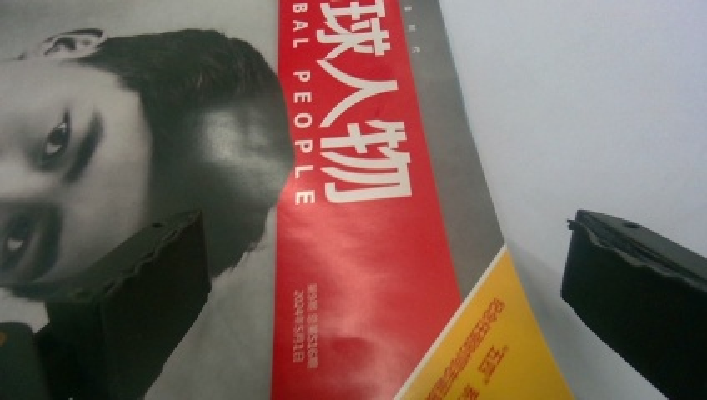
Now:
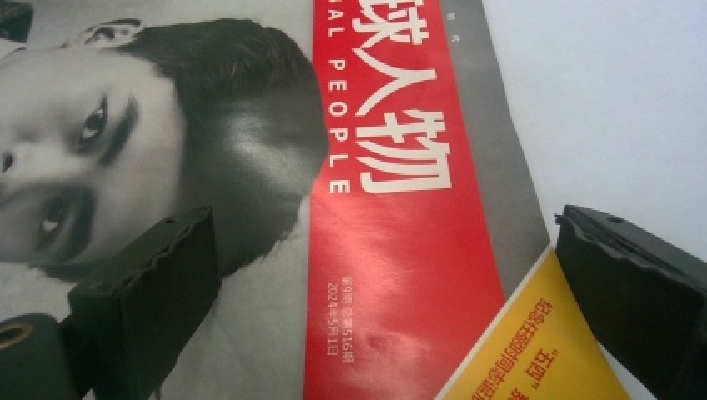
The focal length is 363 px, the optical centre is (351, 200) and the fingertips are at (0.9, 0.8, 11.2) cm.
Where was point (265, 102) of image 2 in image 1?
[232, 114]
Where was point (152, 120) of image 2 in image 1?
[118, 135]
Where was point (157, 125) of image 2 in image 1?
[123, 140]
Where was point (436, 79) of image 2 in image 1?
[397, 89]
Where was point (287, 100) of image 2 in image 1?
[253, 112]
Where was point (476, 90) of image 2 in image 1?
[435, 100]
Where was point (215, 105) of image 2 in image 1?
[182, 118]
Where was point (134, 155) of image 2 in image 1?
[100, 171]
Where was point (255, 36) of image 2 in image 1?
[221, 47]
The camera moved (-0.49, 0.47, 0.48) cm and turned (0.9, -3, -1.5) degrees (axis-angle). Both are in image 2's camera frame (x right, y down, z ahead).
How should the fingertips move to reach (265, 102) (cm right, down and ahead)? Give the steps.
In image 1: (232, 114)
Lens distortion: small
Without the rotation = (232, 114) rotated by (-0.9, 3, 1.5) degrees = (255, 118)
Parallax in y = 118 - 102 = 16 px
Pixels from centre = 118 - 200 = -82 px
Depth = (focal length * move down - pixels from centre * move ahead) / parallax = (363 * 0.47 - (-82) * 0.48) / 16 = (170.61 - (-39.36)) / 16 = 209.97 / 16 = 13.1 cm
Right of the camera = (x - centre x) * depth / focal length = (265 - 351) * 13.1 / 363 = -3.1 cm
Down from the camera = (y - centre y) * depth / focal length = (102 - 200) * 13.1 / 363 = -3.5 cm
Offset = (right, down, depth) - fingertips = (-3.1, -3.5, 13.1) - (0.9, 0.8, 11.2) = (-4.0, -4.3, 1.9) cm
Between the fingers? no
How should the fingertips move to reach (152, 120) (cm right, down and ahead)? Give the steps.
In image 1: (118, 135)
Lens distortion: small
Without the rotation = (118, 135) rotated by (-0.9, 3, 1.5) degrees = (146, 137)
Parallax in y = 137 - 120 = 17 px
Pixels from centre = 137 - 200 = -63 px
Depth = (focal length * move down - pixels from centre * move ahead) / parallax = (363 * 0.47 - (-63) * 0.48) / 17 = (170.61 - (-30.24)) / 17 = 200.85 / 17 = 11.8 cm
Right of the camera = (x - centre x) * depth / focal length = (152 - 351) * 11.8 / 363 = -6.5 cm
Down from the camera = (y - centre y) * depth / focal length = (120 - 200) * 11.8 / 363 = -2.6 cm
Offset = (right, down, depth) - fingertips = (-6.5, -2.6, 11.8) - (0.9, 0.8, 11.2) = (-7.4, -3.4, 0.6) cm
Between the fingers? no
